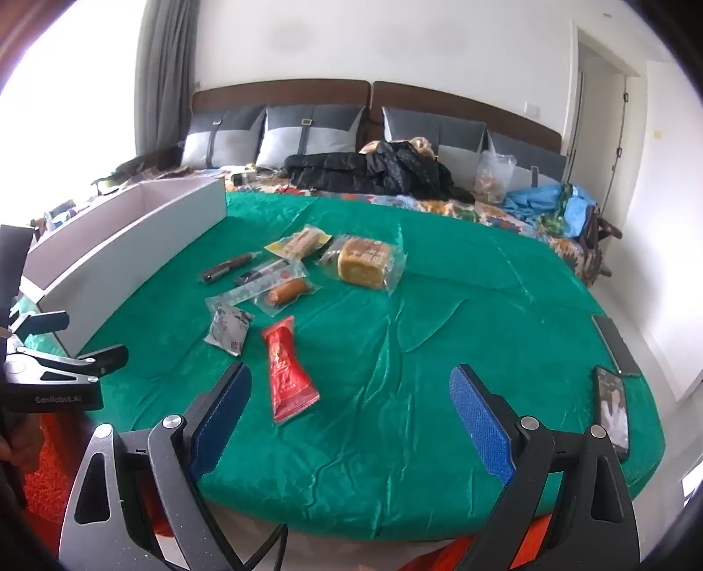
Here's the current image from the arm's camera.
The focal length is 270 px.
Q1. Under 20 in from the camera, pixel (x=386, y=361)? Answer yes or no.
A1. Yes.

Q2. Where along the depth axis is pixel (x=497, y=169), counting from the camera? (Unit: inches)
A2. About 47.0 in.

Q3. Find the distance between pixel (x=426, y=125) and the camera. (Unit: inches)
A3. About 48.3 in.

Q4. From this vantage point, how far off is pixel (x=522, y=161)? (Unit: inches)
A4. About 46.0 in.

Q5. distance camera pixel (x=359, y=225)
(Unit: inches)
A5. About 23.6 in.

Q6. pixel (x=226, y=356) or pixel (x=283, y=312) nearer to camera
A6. Pixel (x=226, y=356).

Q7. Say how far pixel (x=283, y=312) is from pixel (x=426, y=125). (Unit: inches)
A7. About 54.1 in.

